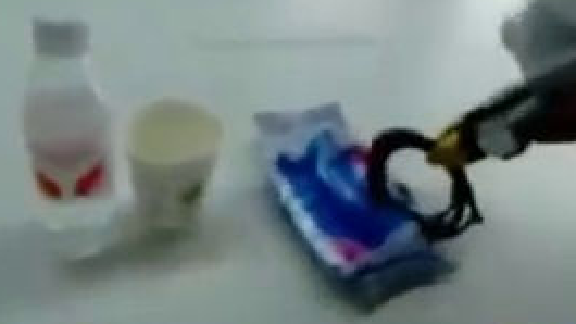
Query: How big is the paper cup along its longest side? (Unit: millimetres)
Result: 95 mm
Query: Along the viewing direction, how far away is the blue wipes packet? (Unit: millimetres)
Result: 344 mm
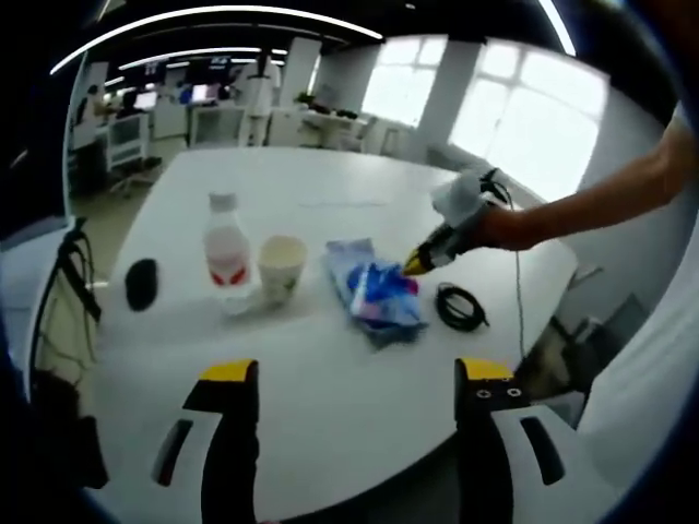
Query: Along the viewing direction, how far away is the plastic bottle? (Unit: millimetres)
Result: 218 mm
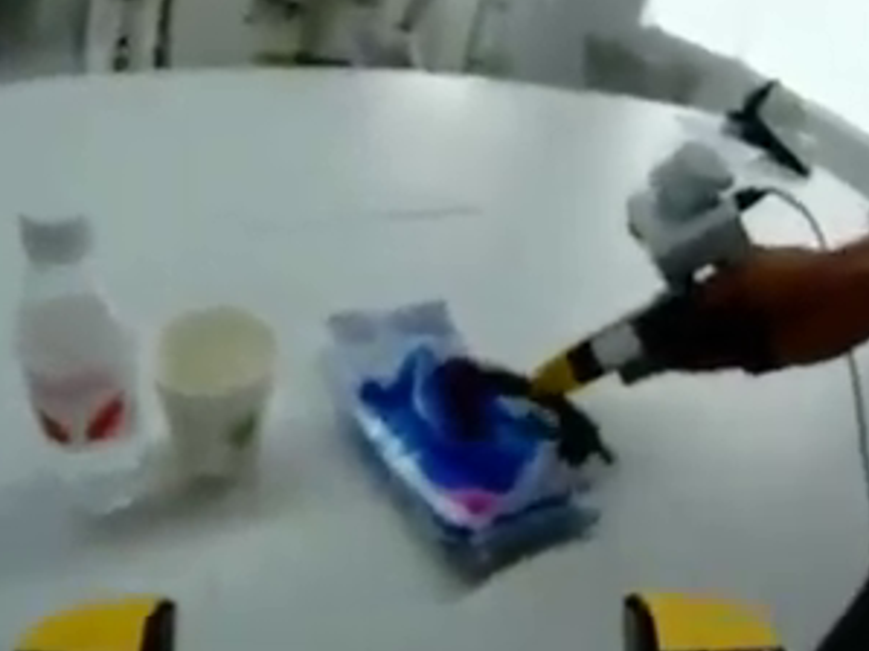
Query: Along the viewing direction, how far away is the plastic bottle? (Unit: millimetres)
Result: 236 mm
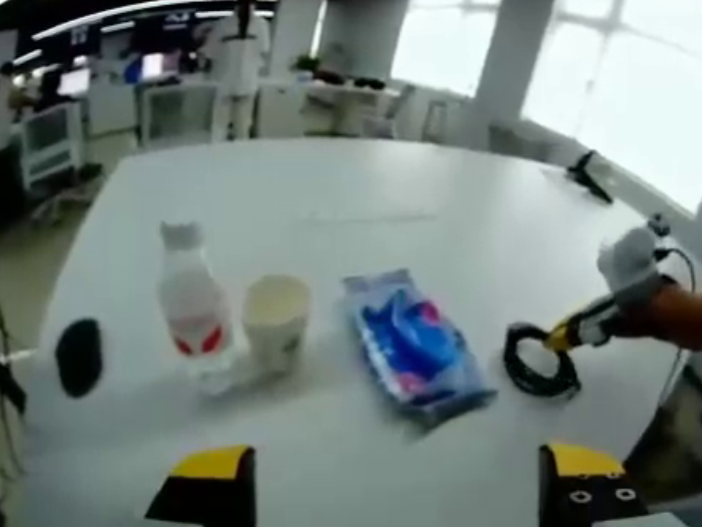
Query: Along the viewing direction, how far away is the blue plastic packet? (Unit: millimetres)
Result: 339 mm
